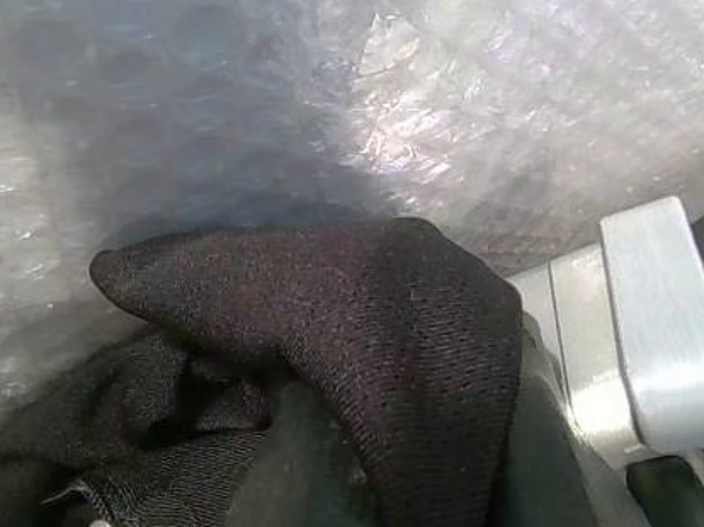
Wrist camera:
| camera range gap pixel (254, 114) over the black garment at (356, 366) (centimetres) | 2.8 |
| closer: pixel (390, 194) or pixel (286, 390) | pixel (286, 390) |
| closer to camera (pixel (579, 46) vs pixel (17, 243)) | pixel (17, 243) |
